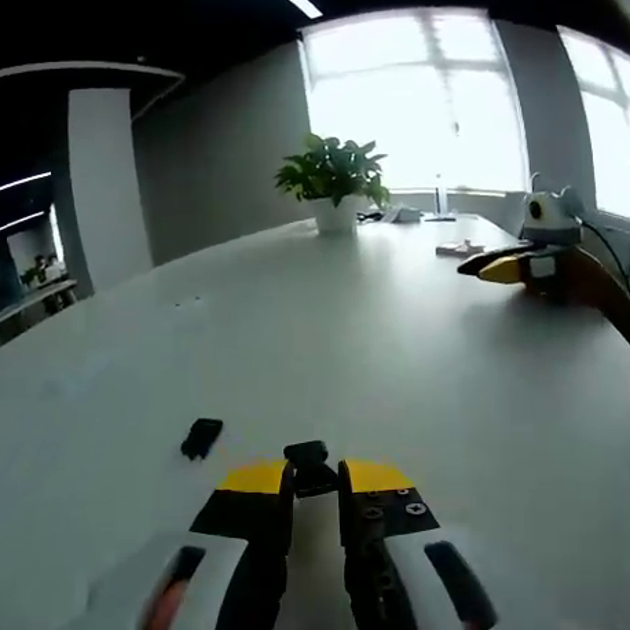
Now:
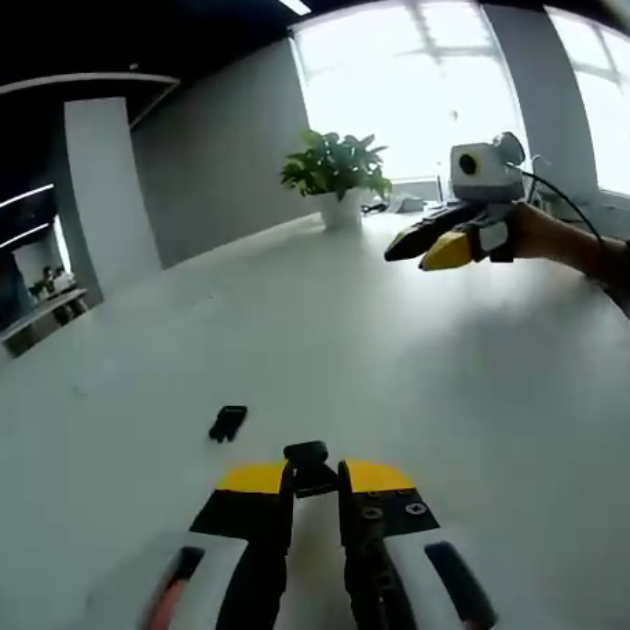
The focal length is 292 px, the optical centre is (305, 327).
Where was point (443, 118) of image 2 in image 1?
[445, 130]
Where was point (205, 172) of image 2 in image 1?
[203, 171]
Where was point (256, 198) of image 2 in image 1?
[252, 200]
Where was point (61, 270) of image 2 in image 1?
[53, 259]
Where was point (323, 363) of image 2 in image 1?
[308, 377]
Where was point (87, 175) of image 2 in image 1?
[85, 165]
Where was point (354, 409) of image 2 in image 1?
[338, 429]
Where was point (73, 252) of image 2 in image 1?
[66, 242]
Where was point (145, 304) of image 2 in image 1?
[131, 301]
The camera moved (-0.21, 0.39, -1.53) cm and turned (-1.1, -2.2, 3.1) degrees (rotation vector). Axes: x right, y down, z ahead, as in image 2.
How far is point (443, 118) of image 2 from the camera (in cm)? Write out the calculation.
In image 1: (445, 130)
Lens distortion: too large to triangulate
Depth ≈ 160.7 cm
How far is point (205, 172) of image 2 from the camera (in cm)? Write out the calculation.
In image 1: (203, 171)
Lens distortion: too large to triangulate
Depth ≈ 259.2 cm
